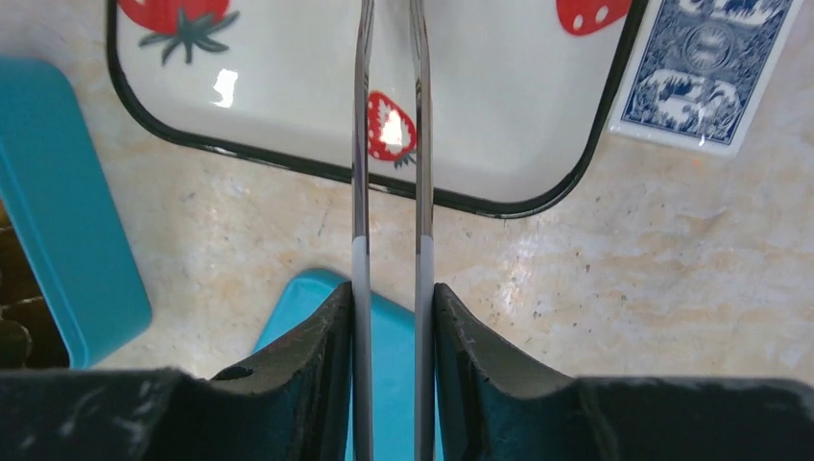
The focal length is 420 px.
Prompt: Is the statement 'the blue playing card at pixel [713, 37] is to the left of the gripper, as the camera sees it' false or true?
Response: false

Prompt: If the gripper was sweeping rightward in the camera view to line up with the blue playing card at pixel [713, 37] and stopped now, which describes its error, overshot or stopped short?
Response: stopped short

